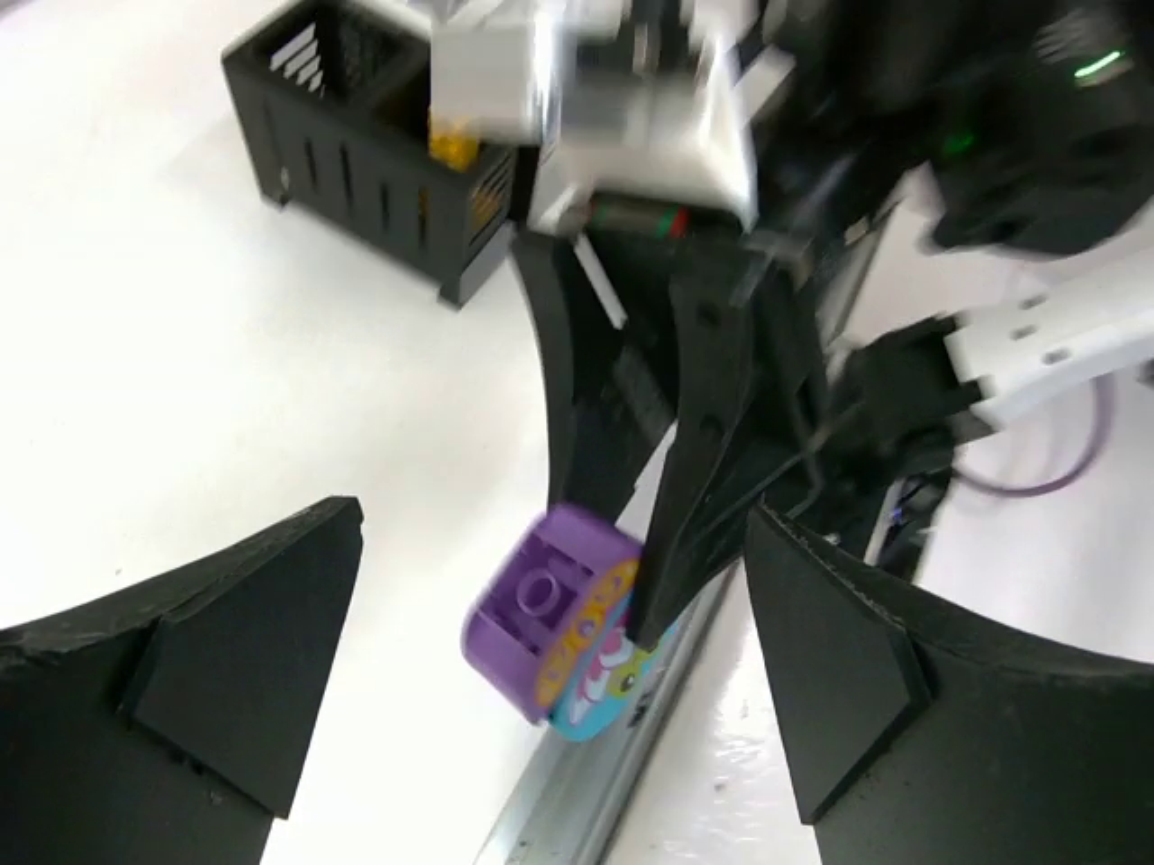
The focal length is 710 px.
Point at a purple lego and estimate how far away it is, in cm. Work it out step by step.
Location: (547, 604)
Edges: (496, 686), (602, 523)
Apparent size = sqrt((602 - 496)^2 + (686 - 523)^2) = 194 px
True size ≈ 5.7 cm
Depth = focal length * true size / apparent size = 710 * 5.7 / 194 = 20.9 cm
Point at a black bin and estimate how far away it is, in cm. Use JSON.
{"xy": [330, 80], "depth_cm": 54.3}
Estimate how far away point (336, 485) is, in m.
0.483
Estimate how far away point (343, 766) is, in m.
0.415
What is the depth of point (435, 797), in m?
0.417
